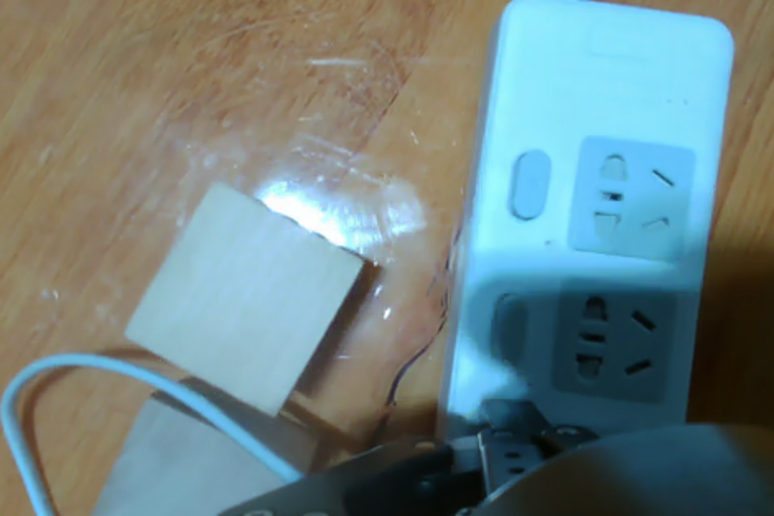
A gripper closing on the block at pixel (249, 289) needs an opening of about 4.8 cm.
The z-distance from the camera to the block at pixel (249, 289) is 20.5 cm.
